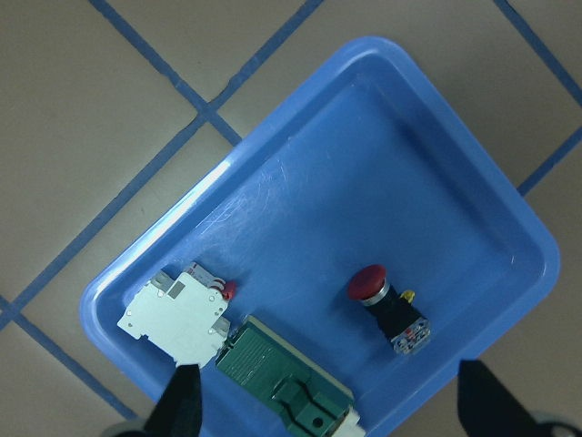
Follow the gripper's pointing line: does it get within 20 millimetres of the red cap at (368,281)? no
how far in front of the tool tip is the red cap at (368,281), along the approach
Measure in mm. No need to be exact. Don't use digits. one hundred eighty-two millimetres
